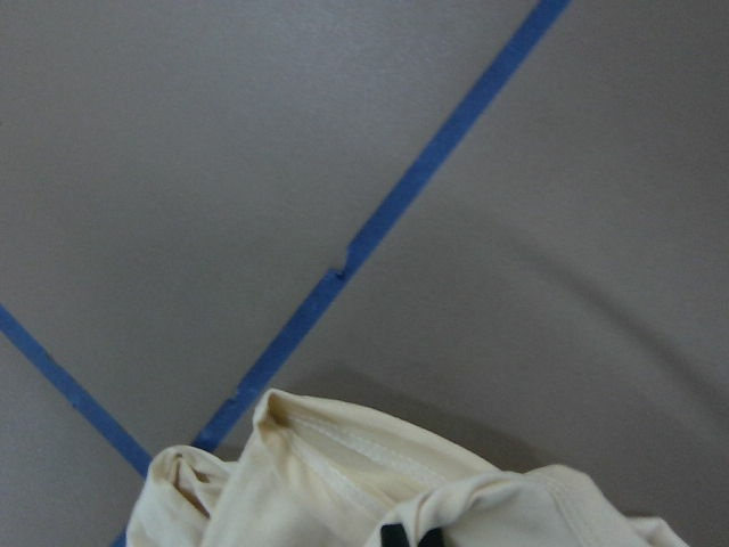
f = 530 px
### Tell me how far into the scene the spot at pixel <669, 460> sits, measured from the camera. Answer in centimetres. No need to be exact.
Roughly 19 cm from the viewpoint.

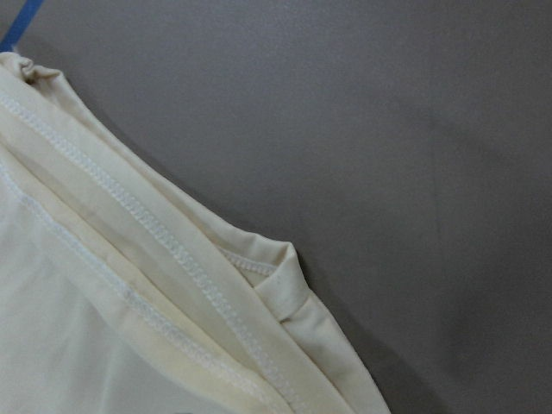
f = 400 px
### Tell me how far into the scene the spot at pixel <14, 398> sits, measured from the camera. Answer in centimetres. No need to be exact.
Roughly 21 cm from the viewpoint.

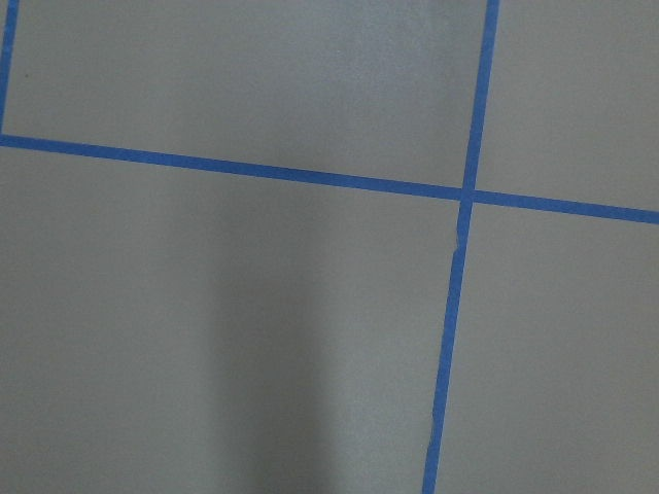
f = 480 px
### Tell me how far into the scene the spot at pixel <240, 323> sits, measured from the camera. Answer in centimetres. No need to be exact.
Roughly 39 cm from the viewpoint.

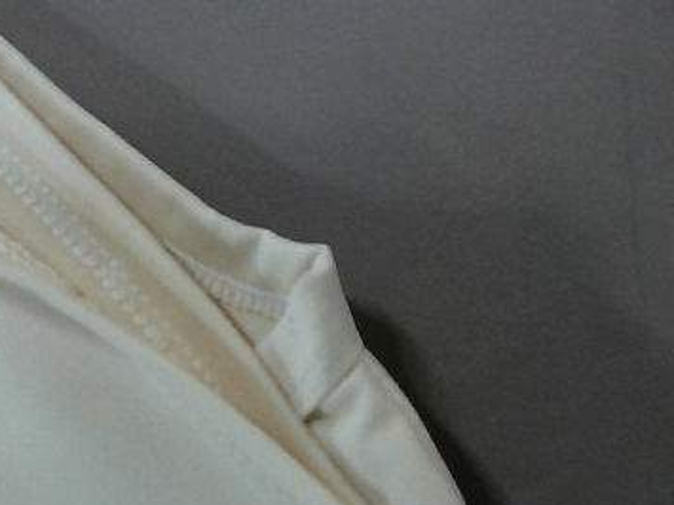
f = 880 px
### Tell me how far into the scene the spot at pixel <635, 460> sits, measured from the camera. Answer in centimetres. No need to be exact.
Roughly 17 cm from the viewpoint.

